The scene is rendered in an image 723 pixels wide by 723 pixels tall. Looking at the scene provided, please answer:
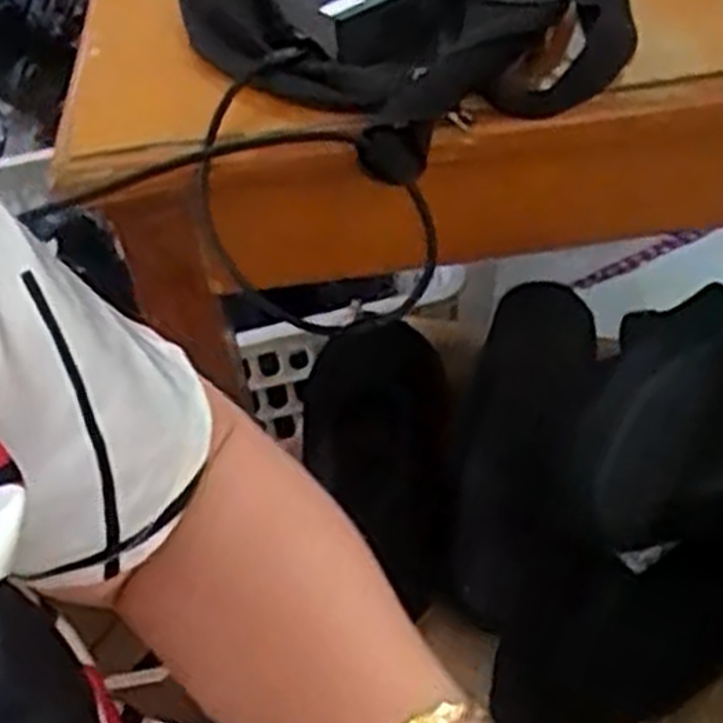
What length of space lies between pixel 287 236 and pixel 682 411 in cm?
23.5

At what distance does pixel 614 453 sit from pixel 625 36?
0.737ft

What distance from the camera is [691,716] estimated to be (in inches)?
24.09

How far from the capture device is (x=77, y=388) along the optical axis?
32.0 centimetres

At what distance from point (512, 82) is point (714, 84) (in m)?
0.106

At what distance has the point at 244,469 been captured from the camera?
39.0cm

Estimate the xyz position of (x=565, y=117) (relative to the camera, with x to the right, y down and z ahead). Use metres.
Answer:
(0.104, -0.125, 0.533)

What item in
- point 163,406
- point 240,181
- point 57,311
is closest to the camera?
point 57,311

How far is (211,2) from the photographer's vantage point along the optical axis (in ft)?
1.985

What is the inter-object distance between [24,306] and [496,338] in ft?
1.449

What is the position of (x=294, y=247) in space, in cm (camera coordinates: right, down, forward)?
(-3.8, -6.5, 60.6)

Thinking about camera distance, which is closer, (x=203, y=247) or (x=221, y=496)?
(x=221, y=496)

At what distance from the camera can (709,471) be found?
60.8cm

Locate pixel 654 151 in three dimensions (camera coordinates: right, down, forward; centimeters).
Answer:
(15.7, -11.3, 55.6)

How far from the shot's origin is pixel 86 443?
1.060 ft

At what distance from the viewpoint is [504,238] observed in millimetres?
616

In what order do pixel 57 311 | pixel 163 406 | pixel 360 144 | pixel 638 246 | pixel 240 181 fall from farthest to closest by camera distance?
pixel 638 246 → pixel 240 181 → pixel 360 144 → pixel 163 406 → pixel 57 311

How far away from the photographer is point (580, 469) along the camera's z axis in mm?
527

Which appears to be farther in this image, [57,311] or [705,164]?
[705,164]

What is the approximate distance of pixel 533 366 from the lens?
26.96 inches

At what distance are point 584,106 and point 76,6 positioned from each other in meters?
1.353

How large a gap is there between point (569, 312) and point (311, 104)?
25.7 cm
